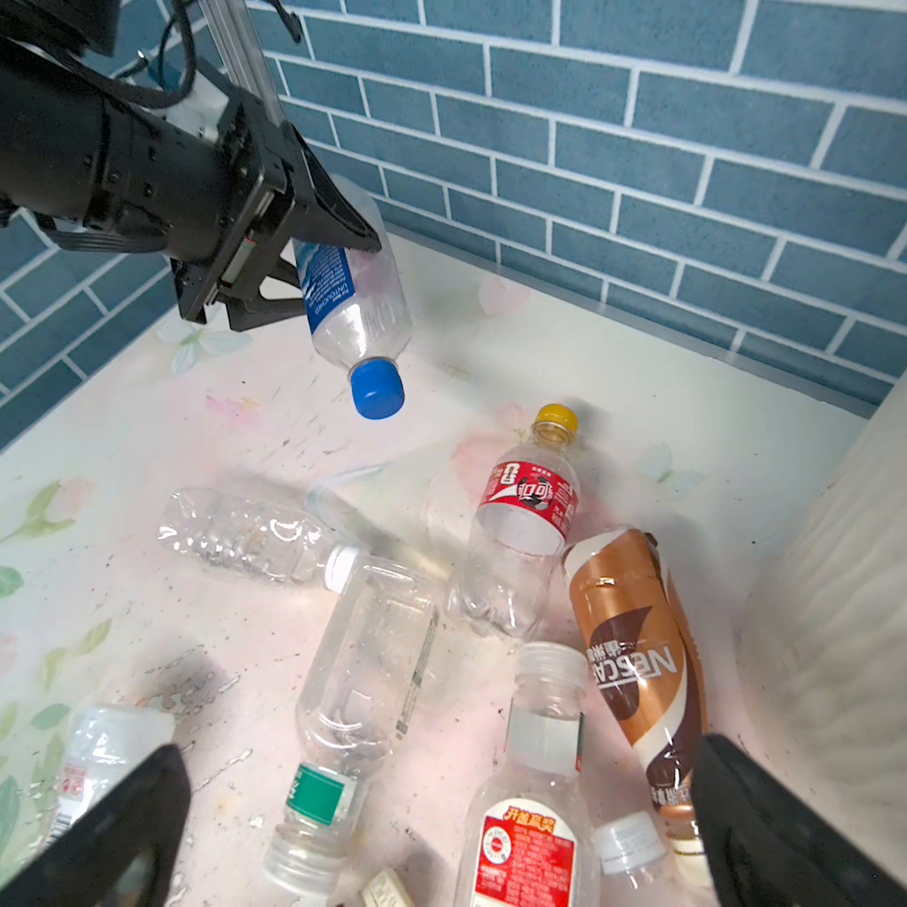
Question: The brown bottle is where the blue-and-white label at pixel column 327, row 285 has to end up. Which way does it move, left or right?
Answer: right

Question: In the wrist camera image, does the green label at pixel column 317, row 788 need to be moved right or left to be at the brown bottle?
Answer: right

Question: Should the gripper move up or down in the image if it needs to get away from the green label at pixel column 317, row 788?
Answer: up

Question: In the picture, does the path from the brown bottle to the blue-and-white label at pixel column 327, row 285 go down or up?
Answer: up

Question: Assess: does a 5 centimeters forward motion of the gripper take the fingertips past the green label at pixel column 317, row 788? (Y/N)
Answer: N

